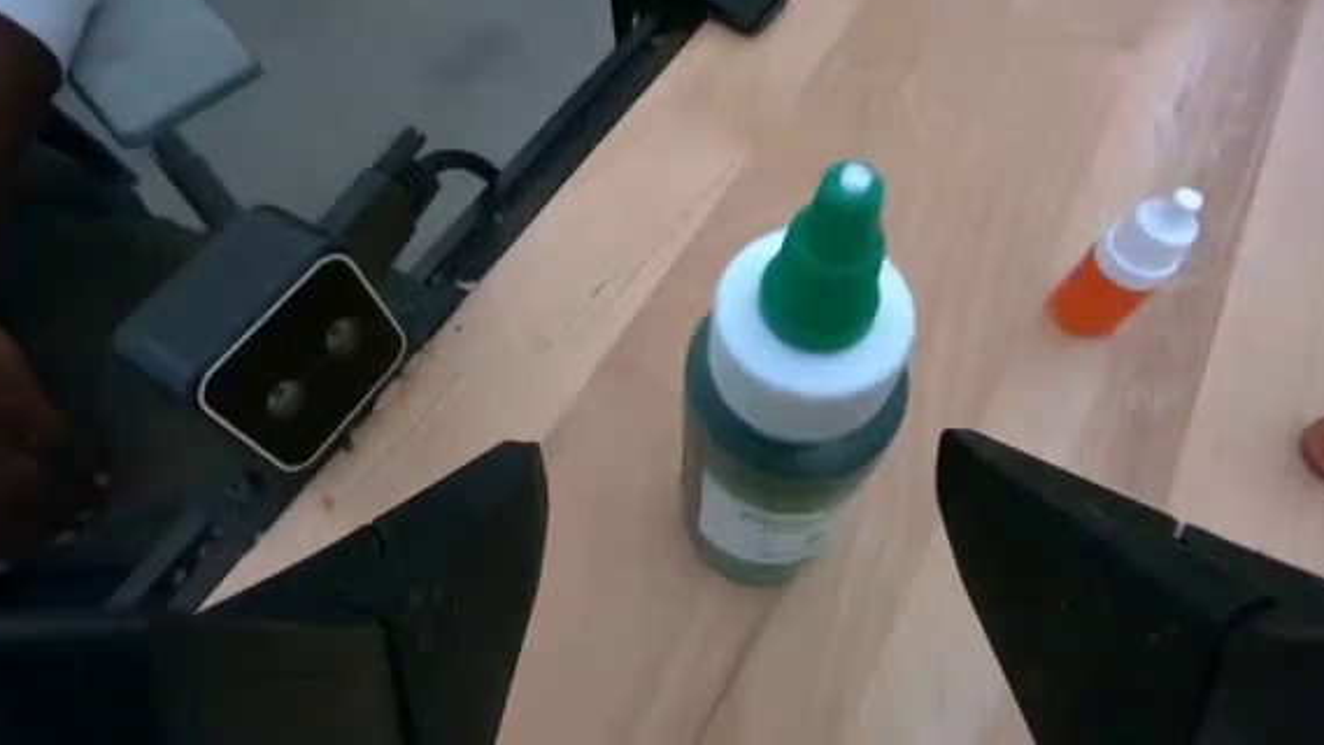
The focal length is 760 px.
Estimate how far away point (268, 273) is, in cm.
15.0
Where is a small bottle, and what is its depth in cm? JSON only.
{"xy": [1132, 259], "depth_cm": 18.1}
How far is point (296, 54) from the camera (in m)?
1.443
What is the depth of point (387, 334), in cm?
18.0
